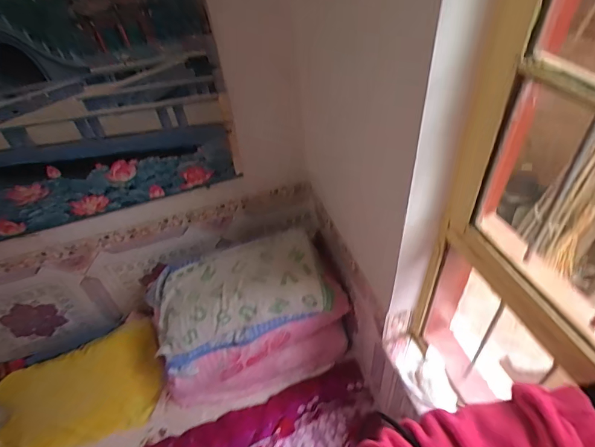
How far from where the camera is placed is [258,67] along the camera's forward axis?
1.187m

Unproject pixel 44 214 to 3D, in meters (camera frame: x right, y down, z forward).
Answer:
(-0.785, -0.027, 1.186)

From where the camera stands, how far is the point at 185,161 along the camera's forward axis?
1.256m

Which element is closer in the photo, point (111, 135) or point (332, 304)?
point (111, 135)

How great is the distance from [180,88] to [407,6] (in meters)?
0.762

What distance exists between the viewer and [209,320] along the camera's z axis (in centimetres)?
124.2

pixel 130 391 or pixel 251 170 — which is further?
pixel 130 391

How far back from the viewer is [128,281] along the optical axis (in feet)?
4.899

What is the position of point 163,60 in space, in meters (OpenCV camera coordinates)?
(-0.367, -0.446, 1.043)

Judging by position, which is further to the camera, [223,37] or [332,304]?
[332,304]

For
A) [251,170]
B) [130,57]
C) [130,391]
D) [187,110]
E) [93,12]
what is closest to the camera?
[93,12]

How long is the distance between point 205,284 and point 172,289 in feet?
0.410

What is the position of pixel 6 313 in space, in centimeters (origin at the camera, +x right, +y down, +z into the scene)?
(-107.7, 33.4, 141.4)

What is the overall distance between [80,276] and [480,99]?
1.399 metres

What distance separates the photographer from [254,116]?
127.4 centimetres

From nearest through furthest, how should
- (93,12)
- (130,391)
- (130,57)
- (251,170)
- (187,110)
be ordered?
(93,12) → (130,57) → (187,110) → (251,170) → (130,391)

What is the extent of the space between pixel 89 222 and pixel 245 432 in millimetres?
891

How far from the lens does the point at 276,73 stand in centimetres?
121.9

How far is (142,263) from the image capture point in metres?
1.436

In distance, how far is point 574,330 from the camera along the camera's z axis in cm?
56.0

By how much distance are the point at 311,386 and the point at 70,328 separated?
3.380 feet

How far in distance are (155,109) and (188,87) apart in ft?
0.382

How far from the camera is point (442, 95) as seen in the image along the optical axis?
596 mm
